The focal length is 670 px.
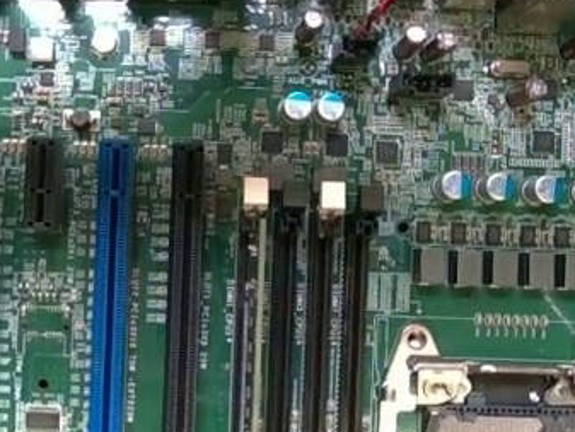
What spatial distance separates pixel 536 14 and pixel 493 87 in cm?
2.3

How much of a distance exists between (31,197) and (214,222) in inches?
2.05

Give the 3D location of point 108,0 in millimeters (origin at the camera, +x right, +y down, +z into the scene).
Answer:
(-52, -63, 194)

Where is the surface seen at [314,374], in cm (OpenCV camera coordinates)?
(0.8, 4.5, 19.3)

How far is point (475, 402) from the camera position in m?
0.201

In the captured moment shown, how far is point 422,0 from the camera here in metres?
0.206

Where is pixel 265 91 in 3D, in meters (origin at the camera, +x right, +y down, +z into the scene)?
(-0.007, -0.036, 0.199)

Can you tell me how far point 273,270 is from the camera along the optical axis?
0.194m

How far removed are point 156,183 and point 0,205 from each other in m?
0.046

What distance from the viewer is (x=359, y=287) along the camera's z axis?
0.197 metres

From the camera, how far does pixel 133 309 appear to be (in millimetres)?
190

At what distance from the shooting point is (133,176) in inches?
7.44

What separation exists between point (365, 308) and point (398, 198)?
1.32 inches

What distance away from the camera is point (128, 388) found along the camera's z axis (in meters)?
0.188

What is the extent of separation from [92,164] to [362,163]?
0.079 meters

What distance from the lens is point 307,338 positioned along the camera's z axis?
0.639 ft

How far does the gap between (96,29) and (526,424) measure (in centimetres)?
17.0

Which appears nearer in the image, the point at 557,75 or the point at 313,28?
the point at 313,28

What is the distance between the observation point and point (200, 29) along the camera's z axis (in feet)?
0.647
